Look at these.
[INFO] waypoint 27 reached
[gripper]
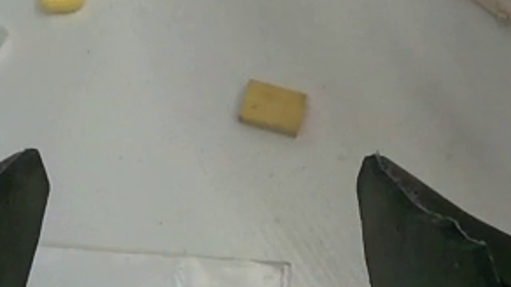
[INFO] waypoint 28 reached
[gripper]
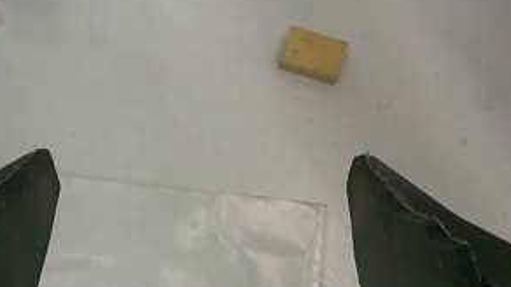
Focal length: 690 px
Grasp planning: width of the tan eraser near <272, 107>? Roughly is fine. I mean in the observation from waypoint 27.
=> Around 3 centimetres
